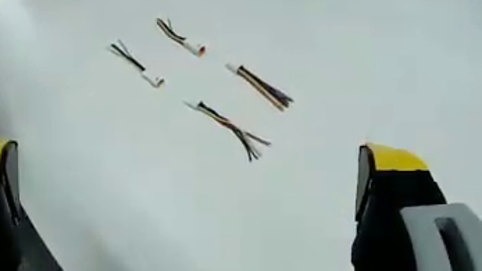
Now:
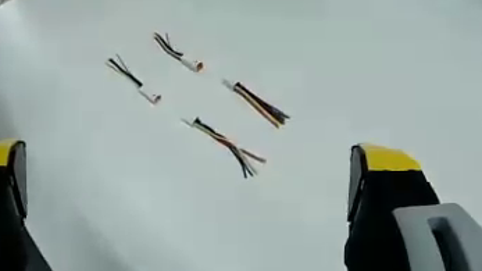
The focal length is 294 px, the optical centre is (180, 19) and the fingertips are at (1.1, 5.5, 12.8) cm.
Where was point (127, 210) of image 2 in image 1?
[128, 198]
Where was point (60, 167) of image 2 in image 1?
[58, 158]
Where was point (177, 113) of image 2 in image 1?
[180, 96]
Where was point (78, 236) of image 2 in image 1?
[78, 228]
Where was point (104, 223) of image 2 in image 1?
[105, 212]
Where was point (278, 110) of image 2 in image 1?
[282, 93]
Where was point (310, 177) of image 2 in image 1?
[315, 160]
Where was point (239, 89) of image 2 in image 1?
[243, 72]
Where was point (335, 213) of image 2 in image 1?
[341, 201]
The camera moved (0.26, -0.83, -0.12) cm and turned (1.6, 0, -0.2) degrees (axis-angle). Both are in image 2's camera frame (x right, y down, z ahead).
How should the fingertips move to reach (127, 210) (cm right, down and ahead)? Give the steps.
Same point in image 1: (128, 198)
Lens distortion: too large to triangulate
Depth ≈ 20.1 cm
Right of the camera ≈ -4.4 cm
Down from the camera ≈ 15.6 cm
From the fingertips = (right, down, depth) - fingertips = (-4.4, 15.6, 20.1) - (1.1, 5.5, 12.8) = (-5.5, 10.1, 7.3) cm
Is that point where the fingertips would close? no
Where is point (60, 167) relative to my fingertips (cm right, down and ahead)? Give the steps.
Same point in image 1: (58, 158)
Lens distortion: too large to triangulate
Depth ≈ 23.9 cm
Right of the camera ≈ -11.5 cm
Down from the camera ≈ 14.1 cm
From the fingertips = (right, down, depth) - fingertips = (-11.5, 14.1, 23.9) - (1.1, 5.5, 12.8) = (-12.6, 8.6, 11.1) cm
Is that point where the fingertips would close? no
